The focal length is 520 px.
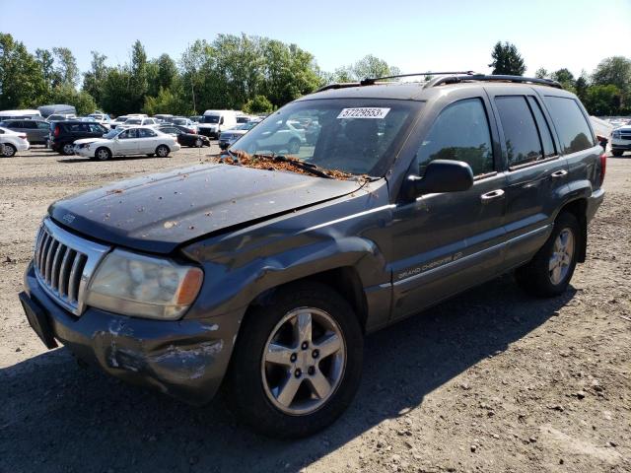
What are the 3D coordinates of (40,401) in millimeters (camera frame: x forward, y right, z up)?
(3131, -1650, -992)

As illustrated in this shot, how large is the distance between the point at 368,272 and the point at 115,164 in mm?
19283

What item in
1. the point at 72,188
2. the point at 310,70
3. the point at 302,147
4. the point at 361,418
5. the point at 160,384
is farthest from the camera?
the point at 310,70

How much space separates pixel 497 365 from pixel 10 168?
19.2 m

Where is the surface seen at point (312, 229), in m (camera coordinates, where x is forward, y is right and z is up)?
(2.64, -0.02, 0.04)

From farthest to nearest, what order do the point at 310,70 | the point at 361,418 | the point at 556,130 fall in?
the point at 310,70 > the point at 556,130 > the point at 361,418

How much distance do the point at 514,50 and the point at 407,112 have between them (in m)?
83.7

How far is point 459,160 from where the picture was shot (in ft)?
11.7

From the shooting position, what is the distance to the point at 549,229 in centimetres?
443

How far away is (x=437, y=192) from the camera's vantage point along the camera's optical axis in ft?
9.96

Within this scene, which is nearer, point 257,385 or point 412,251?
point 257,385

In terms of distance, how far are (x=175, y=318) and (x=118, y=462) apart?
90cm

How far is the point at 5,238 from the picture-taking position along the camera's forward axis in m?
7.03

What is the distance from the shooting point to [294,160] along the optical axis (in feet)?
11.4

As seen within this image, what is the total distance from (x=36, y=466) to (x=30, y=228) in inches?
236

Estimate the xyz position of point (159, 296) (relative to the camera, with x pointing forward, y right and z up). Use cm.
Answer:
(231, -69, -26)

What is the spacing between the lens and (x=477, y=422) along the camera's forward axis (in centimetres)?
295

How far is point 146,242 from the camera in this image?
238 centimetres

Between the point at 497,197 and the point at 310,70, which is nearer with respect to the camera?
the point at 497,197

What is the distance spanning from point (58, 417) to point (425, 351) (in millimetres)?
2427

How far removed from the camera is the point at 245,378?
2492 mm

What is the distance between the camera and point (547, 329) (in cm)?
418

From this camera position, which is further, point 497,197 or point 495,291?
point 495,291
